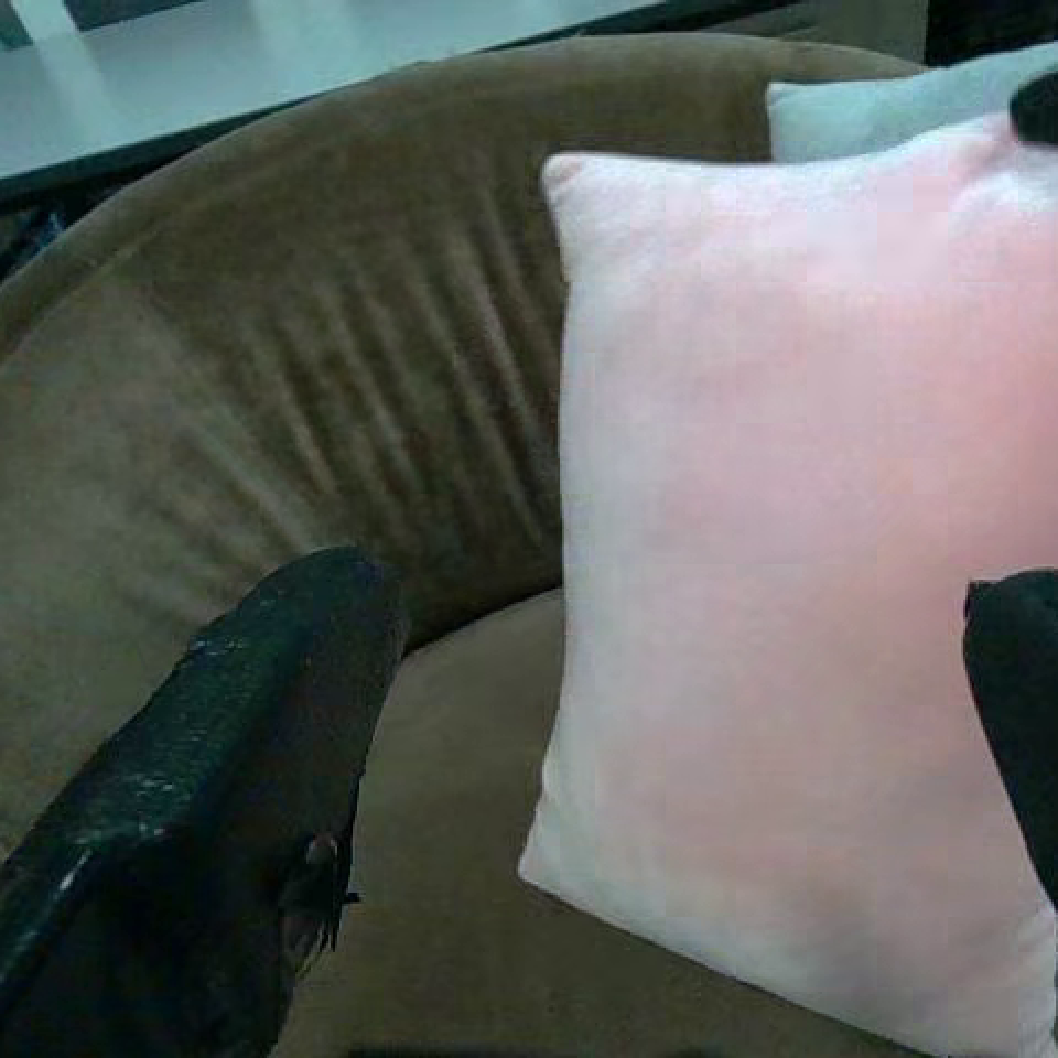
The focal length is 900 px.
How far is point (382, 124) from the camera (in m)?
0.64
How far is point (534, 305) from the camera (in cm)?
66.1
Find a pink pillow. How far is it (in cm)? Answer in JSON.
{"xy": [860, 554], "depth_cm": 30.9}
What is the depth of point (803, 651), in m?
0.33
